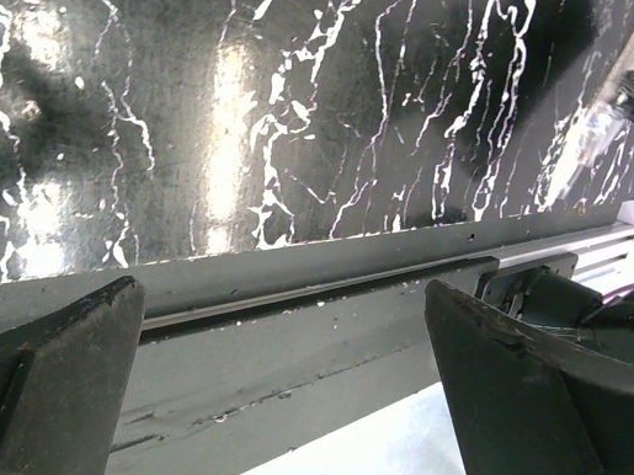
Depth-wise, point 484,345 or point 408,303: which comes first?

point 484,345

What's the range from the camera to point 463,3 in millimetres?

303

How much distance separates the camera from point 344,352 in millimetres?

348

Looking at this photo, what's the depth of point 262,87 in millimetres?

232

